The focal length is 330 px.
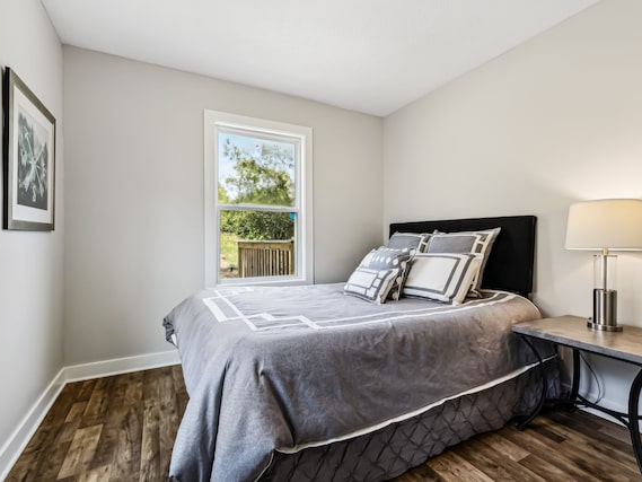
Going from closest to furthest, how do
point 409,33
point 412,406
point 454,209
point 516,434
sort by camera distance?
1. point 412,406
2. point 516,434
3. point 409,33
4. point 454,209

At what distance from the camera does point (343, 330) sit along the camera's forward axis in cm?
145

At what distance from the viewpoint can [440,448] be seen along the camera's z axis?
5.24ft

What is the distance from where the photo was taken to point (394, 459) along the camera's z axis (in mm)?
1447

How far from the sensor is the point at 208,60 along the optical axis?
2677 mm

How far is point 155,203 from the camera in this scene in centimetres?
275

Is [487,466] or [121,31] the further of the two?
[121,31]

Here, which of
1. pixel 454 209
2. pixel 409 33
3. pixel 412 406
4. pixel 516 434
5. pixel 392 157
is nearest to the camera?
pixel 412 406

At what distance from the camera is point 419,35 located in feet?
7.61

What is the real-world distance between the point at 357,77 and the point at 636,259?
2.42 m

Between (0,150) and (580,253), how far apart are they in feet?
10.6

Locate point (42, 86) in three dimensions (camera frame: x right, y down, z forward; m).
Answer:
(-1.73, -0.96, 2.05)

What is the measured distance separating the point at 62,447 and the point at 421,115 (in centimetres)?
368

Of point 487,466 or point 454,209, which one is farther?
point 454,209

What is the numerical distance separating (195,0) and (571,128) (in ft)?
8.26

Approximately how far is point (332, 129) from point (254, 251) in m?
1.56

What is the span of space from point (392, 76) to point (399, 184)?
112cm

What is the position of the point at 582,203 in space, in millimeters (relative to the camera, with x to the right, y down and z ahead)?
(1424, -203, 1751)

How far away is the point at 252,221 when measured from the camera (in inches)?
128

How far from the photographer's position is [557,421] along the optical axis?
1907 millimetres

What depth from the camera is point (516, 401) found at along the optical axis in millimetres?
1892

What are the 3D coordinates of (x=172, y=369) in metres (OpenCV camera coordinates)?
(-1.23, 1.07, 2.73)

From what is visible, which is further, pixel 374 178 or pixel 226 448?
pixel 374 178
